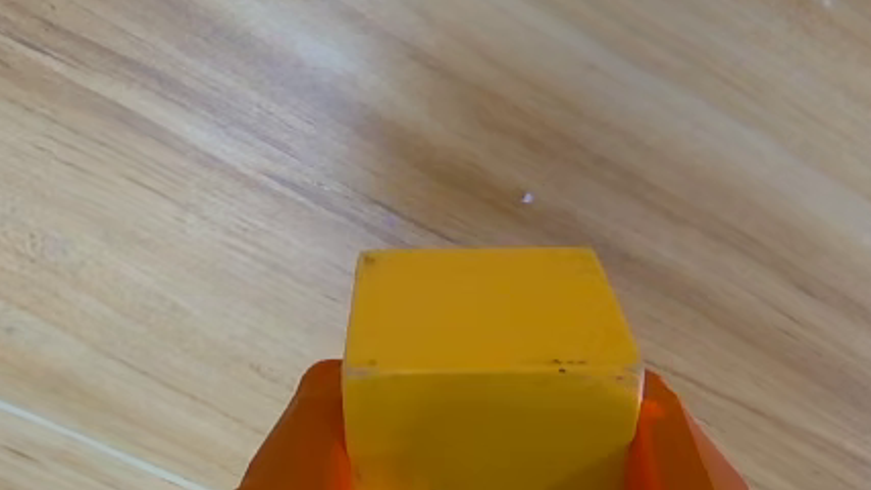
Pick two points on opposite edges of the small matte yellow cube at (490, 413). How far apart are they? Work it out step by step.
Real span: about 4.1 cm
Edge pixels: (345, 413), (637, 413)
Apparent span = 637 - 345 = 292 px
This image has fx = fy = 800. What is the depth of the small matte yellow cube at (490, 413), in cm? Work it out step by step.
Distance = focal length * real span / apparent span = 800 * 4.1 / 292 = 11.2 cm
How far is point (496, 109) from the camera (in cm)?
18.9
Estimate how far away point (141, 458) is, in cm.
23.2
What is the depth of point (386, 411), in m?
0.112
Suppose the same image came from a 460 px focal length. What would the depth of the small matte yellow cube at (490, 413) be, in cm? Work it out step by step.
Distance = focal length * real span / apparent span = 460 * 4.1 / 292 = 6.5 cm
